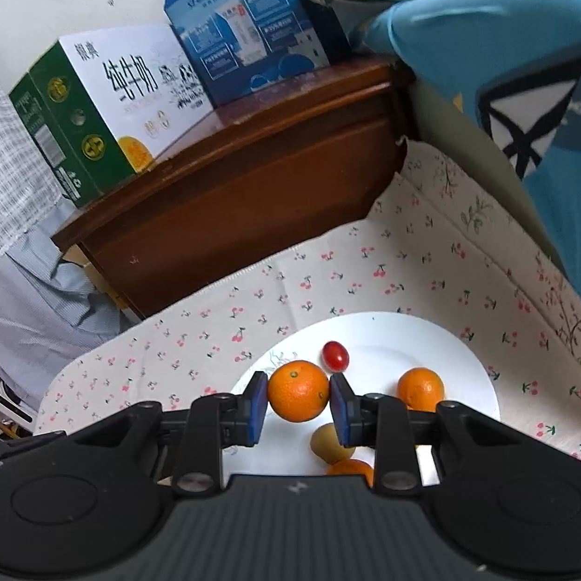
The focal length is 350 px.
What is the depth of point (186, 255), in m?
0.435
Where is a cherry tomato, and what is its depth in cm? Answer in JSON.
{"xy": [336, 358], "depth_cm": 25.4}
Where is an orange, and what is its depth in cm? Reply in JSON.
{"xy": [297, 385], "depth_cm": 13.5}
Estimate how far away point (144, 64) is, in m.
0.373
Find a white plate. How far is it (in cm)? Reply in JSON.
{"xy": [385, 343], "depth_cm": 25.8}
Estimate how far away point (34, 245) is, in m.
0.535
